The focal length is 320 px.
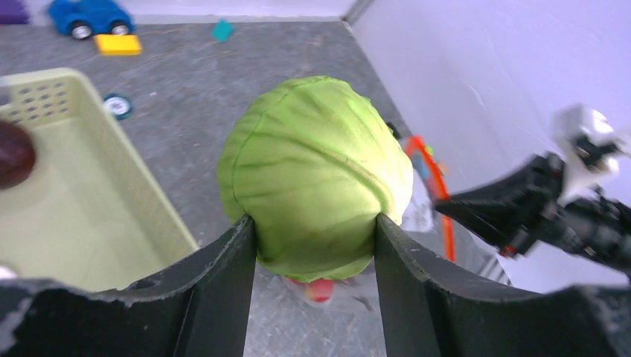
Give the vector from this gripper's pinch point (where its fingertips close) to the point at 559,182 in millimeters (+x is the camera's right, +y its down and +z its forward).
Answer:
(224, -16, 147)

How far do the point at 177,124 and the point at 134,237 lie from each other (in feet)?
0.577

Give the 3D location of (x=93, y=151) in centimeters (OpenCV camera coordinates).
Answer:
(-28.4, -3.5, 39.8)

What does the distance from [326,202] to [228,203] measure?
0.046 m

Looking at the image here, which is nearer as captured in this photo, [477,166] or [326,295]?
[326,295]

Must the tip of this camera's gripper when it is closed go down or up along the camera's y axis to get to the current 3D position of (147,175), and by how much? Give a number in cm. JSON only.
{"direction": "up", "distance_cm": 2.2}

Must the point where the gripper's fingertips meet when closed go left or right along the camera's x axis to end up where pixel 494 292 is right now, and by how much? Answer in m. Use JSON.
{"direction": "right", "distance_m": 0.035}

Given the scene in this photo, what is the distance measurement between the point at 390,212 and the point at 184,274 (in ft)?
0.291

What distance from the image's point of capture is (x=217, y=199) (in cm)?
46.7

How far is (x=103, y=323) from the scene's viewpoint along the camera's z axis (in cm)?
4.5

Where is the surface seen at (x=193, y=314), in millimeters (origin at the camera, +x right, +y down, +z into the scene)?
(-27, 29, 68)

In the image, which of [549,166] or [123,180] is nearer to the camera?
[549,166]

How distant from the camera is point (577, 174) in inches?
10.58

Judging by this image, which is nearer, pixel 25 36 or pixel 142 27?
pixel 25 36

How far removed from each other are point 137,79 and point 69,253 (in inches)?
10.08

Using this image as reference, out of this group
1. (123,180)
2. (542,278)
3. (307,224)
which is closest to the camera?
(307,224)

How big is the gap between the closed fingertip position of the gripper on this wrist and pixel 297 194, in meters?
0.027

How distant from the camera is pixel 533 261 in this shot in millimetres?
751

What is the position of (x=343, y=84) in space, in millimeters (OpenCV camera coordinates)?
(10, -43, 145)

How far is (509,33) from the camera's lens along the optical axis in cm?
63.4

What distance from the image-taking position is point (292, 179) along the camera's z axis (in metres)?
0.127

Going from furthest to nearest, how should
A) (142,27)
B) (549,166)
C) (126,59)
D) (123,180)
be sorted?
(142,27), (126,59), (123,180), (549,166)

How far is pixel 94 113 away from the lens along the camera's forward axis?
361 millimetres

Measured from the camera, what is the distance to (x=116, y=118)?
428 millimetres

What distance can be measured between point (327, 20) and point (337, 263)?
30.66 inches

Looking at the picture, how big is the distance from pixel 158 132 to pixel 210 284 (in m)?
0.437

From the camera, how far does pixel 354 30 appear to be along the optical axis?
87.4 centimetres
